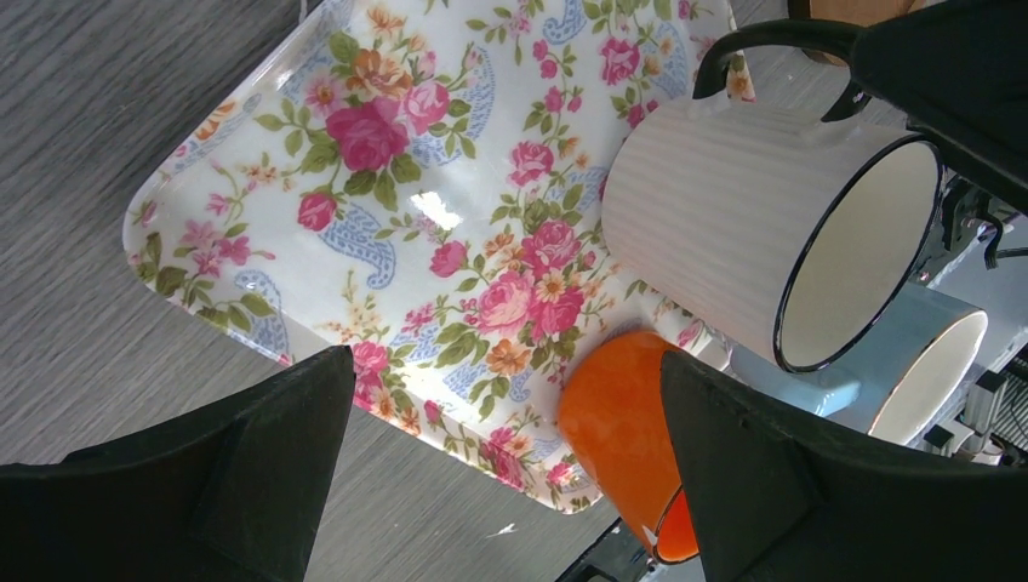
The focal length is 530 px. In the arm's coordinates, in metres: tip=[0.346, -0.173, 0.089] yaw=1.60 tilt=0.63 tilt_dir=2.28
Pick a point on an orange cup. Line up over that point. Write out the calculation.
Orange cup: at (611, 424)
Spot straight below the gripper: (418, 266)
Gap right in the picture: about 0.075 m
Gap up in the picture: about -0.087 m
Picture right, in the arm's axes = (cos(yaw), sin(yaw)) = (cos(1.60), sin(1.60)) = (-0.029, 1.000)
Picture up, in the arm's axes = (-sin(yaw), cos(yaw)) = (-1.000, -0.029)
Move = gap right * picture right + gap up * picture up = 0.075 * (-0.029, 1.000) + (-0.087) * (-1.000, -0.029) = (0.085, 0.078) m
Goal = tip + move = (0.346, -0.173) + (0.085, 0.078) = (0.431, -0.095) m
Distance to move = sqrt(0.085^2 + 0.078^2) = 0.115 m
Lined up to begin with (within 0.02 m)? 0.115 >= 0.02, so no
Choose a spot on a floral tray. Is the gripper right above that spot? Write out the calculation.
Floral tray: at (365, 215)
Spot straight below the gripper: (418, 266)
Gap right in the picture: about -0.018 m
Gap up in the picture: about 0.025 m
Picture right, in the arm's axes = (cos(yaw), sin(yaw)) = (cos(1.60), sin(1.60)) = (-0.029, 1.000)
Picture up, in the arm's axes = (-sin(yaw), cos(yaw)) = (-1.000, -0.029)
Move = gap right * picture right + gap up * picture up = -0.018 * (-0.029, 1.000) + 0.025 * (-1.000, -0.029) = (-0.024, -0.019) m
Goal = tip + move = (0.346, -0.173) + (-0.024, -0.019) = (0.322, -0.192) m
Distance to move = sqrt((-0.024)^2 + (-0.019)^2) = 0.031 m
Lined up (within 0.02 m)? 0.031 >= 0.02, so no
